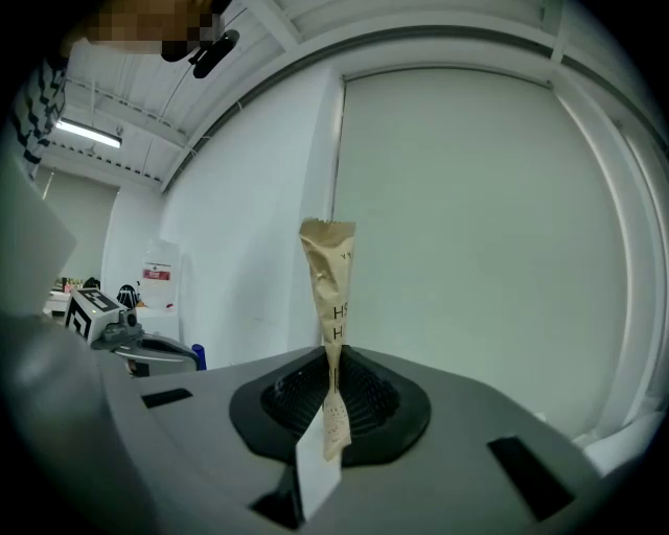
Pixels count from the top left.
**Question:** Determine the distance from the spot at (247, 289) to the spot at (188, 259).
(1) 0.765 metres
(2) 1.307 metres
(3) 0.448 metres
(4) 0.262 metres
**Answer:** 1

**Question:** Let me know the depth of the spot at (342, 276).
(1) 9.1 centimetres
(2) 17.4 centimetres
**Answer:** 1

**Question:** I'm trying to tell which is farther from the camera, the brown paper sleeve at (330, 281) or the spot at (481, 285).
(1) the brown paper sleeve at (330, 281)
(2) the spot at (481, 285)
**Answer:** 2

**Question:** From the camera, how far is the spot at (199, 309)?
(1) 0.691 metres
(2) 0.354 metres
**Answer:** 1

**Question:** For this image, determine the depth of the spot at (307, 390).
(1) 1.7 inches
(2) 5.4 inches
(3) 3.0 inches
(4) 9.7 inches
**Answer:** 3

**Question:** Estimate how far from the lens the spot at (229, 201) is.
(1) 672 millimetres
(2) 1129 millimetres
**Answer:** 1

